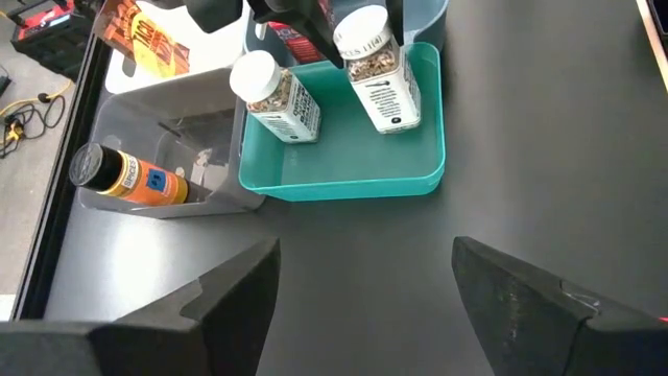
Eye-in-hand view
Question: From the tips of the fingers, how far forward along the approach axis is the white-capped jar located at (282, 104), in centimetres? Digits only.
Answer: 21.6

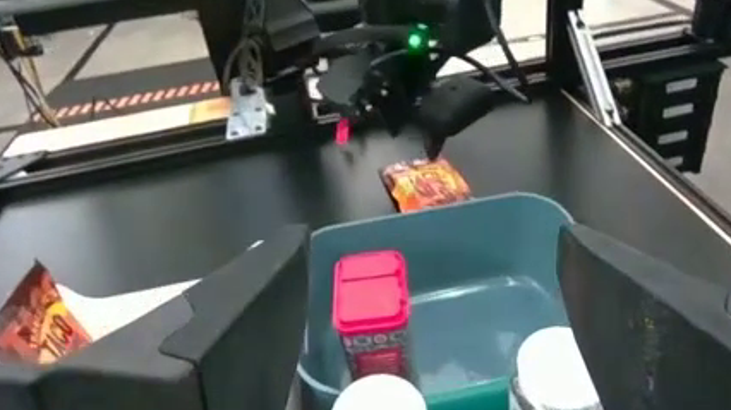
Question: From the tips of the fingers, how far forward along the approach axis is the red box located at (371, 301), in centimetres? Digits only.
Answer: 20.0

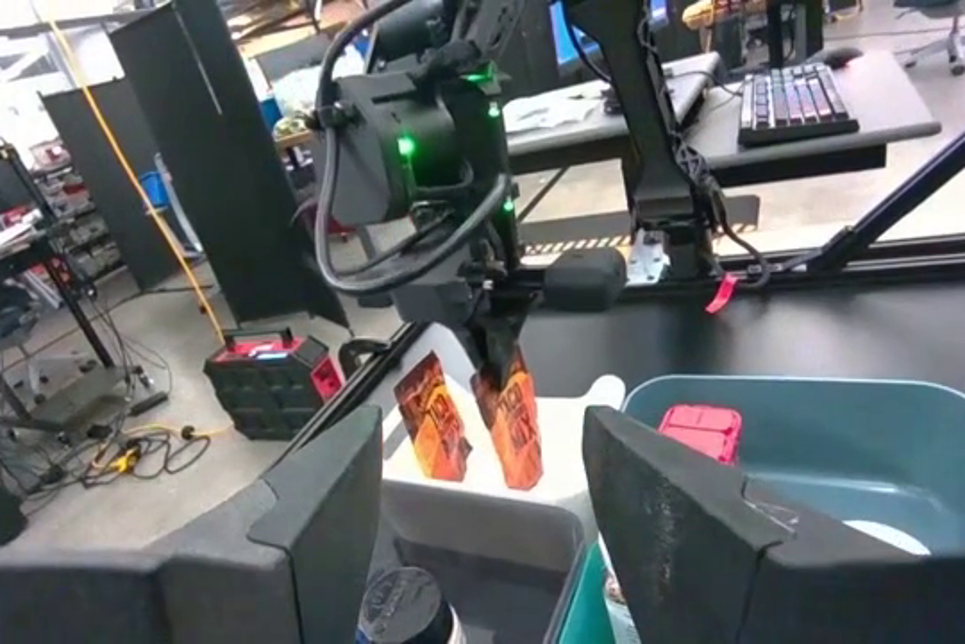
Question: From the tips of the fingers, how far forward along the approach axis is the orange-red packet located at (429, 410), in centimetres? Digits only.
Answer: 33.7

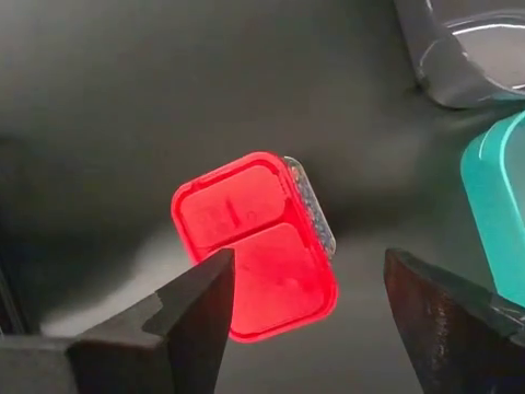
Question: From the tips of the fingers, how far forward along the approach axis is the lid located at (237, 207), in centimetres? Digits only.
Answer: 2.5

